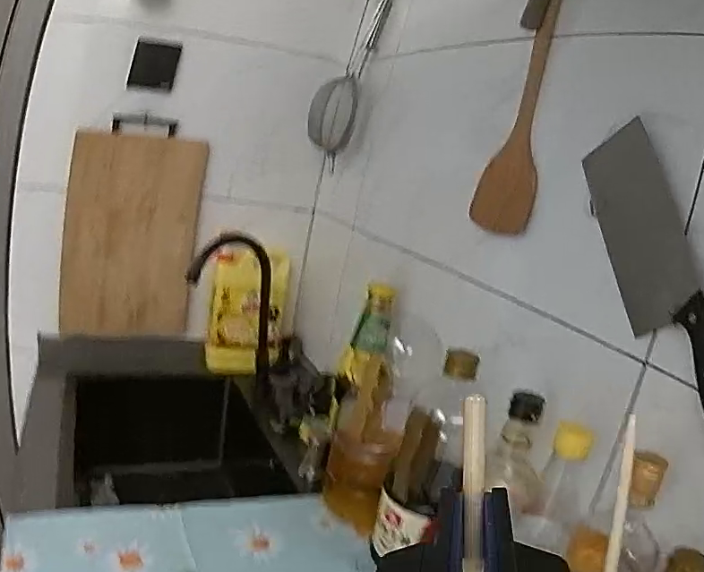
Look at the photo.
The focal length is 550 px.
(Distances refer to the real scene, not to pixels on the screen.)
distance between the spot at pixel (212, 345) and the spot at pixel (226, 527)	0.484m
distance camera to the spot at pixel (264, 72)	0.989m
straight-line distance the spot at pixel (137, 531) to the spot at pixel (317, 500)	0.241m
